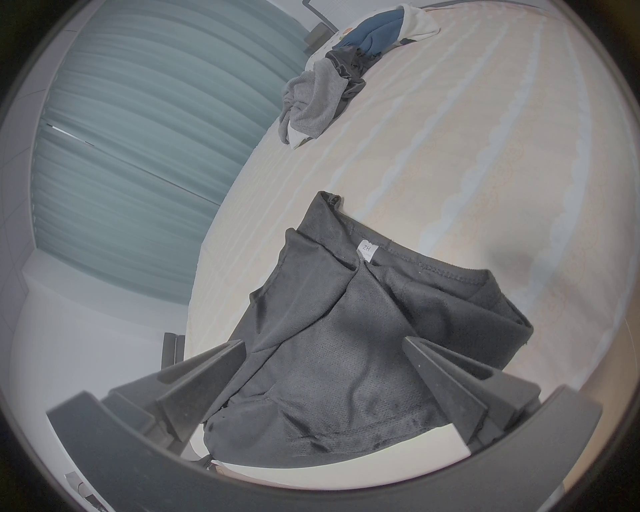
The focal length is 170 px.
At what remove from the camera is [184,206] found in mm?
1296

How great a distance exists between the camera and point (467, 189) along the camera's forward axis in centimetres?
10.0

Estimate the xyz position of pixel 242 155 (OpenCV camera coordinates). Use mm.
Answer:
(-644, -832, 1239)

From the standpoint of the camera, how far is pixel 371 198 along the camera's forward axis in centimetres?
16.7

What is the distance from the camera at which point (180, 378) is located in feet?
0.142

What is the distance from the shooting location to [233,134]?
111.0cm

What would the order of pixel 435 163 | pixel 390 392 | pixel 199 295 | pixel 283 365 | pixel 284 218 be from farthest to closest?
pixel 199 295 → pixel 284 218 → pixel 283 365 → pixel 435 163 → pixel 390 392

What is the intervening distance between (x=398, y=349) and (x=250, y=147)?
1596 mm

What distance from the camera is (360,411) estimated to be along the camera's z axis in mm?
92

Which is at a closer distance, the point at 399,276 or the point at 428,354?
the point at 428,354

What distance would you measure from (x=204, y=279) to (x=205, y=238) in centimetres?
69.8

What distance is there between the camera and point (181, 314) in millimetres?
1867

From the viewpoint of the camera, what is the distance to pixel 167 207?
1229 millimetres

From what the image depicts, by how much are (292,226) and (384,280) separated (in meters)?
0.176

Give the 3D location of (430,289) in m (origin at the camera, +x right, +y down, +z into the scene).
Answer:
(0.068, 0.021, 0.094)

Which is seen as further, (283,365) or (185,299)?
(185,299)

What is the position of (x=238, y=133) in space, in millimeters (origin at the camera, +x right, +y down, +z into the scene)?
(-646, -973, 1117)

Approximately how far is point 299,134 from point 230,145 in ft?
4.063

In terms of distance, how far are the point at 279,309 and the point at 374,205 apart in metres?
0.156

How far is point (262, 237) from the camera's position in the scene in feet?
1.080

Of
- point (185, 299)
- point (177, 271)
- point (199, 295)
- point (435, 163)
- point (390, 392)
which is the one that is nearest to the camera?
point (390, 392)

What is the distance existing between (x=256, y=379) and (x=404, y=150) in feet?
1.066

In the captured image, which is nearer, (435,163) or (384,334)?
(384,334)
